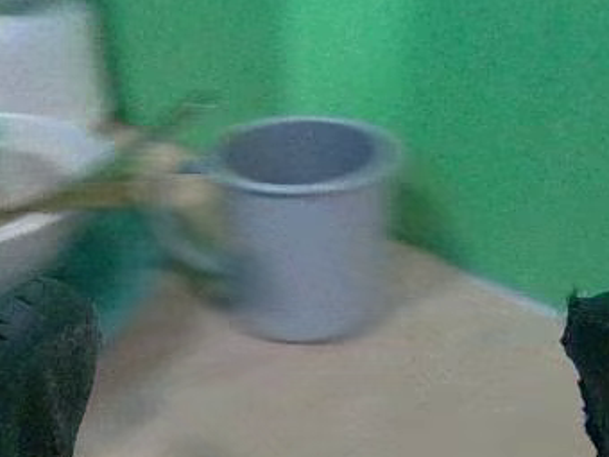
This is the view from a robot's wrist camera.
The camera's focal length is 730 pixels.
the point at [49, 203] depth estimate (inches) = 10
grey mug position in the image = [298, 224]
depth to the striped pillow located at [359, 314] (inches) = not in frame
